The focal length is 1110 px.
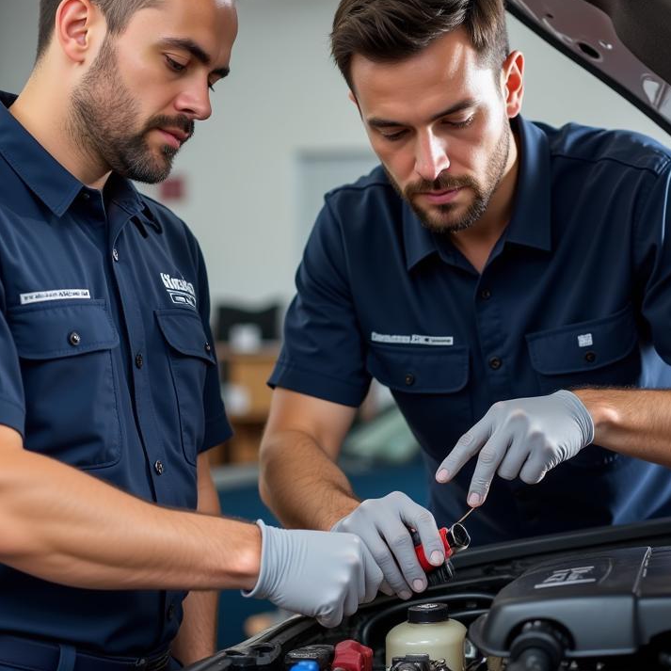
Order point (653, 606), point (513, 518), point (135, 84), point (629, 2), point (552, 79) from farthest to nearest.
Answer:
point (552, 79) → point (513, 518) → point (135, 84) → point (629, 2) → point (653, 606)

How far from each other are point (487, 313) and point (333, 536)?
0.55m

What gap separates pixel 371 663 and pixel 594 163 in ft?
2.98

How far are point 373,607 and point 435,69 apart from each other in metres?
0.70

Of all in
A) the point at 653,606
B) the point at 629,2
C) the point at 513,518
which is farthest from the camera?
the point at 513,518

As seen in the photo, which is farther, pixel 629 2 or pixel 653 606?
pixel 629 2

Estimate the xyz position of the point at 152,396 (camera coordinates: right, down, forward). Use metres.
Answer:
(-0.24, 0.08, 1.46)

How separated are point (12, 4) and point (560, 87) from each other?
412cm

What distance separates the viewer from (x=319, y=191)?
8.04 metres

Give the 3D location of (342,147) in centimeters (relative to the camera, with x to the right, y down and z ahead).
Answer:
(5, -134, 793)

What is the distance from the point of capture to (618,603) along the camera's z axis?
909 millimetres

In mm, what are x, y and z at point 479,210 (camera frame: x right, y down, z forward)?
(202, -176, 1559)

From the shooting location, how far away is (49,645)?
1.24 metres

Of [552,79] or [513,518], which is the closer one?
[513,518]

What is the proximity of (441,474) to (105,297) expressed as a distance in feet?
1.58

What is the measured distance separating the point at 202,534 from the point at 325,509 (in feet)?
1.27

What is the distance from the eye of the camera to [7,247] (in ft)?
4.21

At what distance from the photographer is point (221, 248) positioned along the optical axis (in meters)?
8.11

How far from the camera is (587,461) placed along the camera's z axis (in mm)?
1594

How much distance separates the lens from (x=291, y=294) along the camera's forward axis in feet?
26.4

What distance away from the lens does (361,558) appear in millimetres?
1240

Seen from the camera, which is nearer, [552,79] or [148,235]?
[148,235]

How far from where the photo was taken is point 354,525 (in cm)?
131
